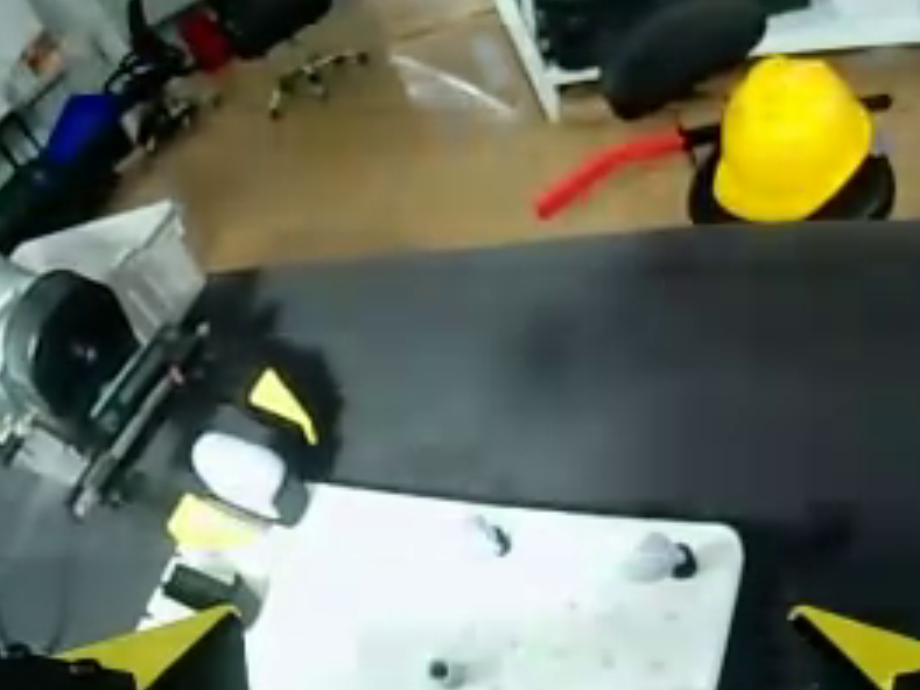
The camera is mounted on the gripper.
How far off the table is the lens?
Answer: 265 millimeters
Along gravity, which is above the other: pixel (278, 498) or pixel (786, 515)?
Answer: Pixel (278, 498)
